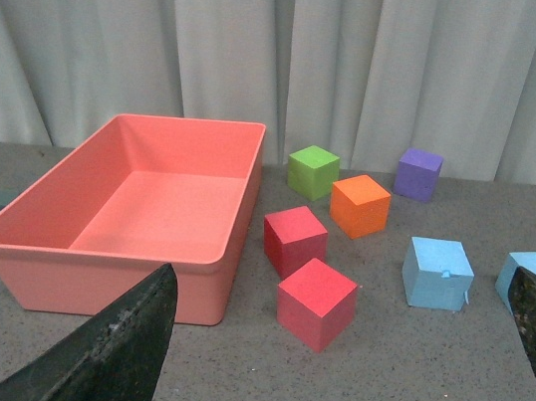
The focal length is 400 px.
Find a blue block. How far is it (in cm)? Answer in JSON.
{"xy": [437, 271], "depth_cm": 43.0}
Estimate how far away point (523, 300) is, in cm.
9.4
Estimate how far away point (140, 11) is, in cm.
61.1
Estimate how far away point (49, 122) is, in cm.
74.7
